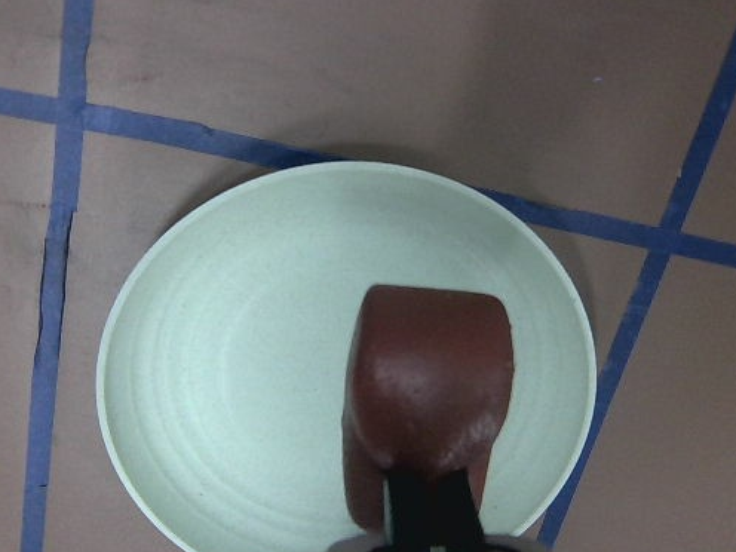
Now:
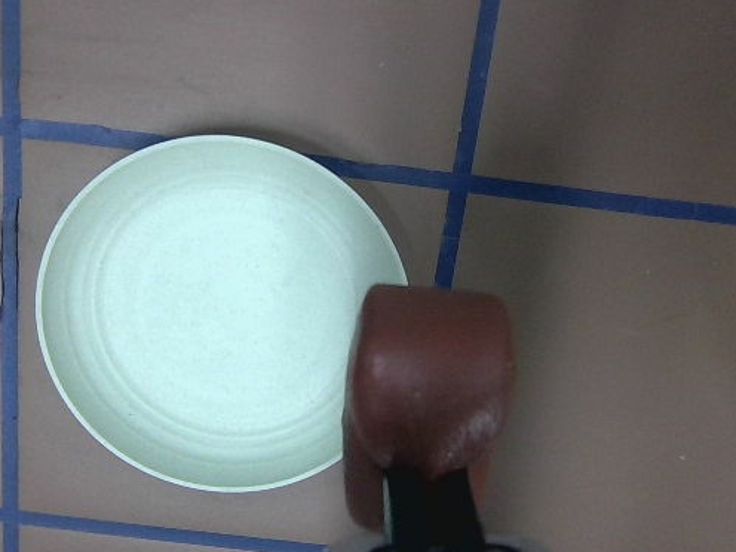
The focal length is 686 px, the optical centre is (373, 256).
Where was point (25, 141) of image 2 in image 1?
[90, 135]
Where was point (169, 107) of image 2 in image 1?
[300, 108]
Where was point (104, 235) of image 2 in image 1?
[192, 272]
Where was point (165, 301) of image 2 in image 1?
[261, 360]
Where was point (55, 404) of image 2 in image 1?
[99, 471]
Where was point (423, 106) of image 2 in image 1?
[639, 139]
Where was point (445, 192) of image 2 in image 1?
[643, 250]
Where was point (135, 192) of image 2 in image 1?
[243, 221]
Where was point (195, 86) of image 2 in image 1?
[339, 83]
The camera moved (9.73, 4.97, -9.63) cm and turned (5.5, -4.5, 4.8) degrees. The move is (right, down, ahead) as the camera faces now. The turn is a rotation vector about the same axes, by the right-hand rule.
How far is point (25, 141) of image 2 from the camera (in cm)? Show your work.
Same point in image 1: (90, 135)
Lens distortion: small
With the camera's turn undone = (90, 135) rotated by (-5.5, 4.5, -4.8) degrees = (148, 225)
Disparity in x = 148 − 25 = 123 px
Pixels from centre = 148 − 373 = -225 px
Depth = (focal length × move right − pixels from centre × move ahead) ÷ disparity = (686 × 9.73 − (-225) × (-9.63)) ÷ 123 = (6674.78 − 2166.75) ÷ 123 = 4508.03 ÷ 123 = 36.7 cm
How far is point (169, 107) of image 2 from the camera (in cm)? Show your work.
Same point in image 1: (300, 108)
Lens distortion: small
With the camera's turn undone = (300, 108) rotated by (-5.5, 4.5, -4.8) degrees = (346, 181)
Disparity in x = 346 − 169 = 177 px
Pixels from centre = 346 − 373 = -27 px
Depth = (focal length × move right − pixels from centre × move ahead) ÷ disparity = (686 × 9.73 − (-27) × (-9.63)) ÷ 177 = (6674.78 − 260.01) ÷ 177 = 6414.77 ÷ 177 = 36.2 cm
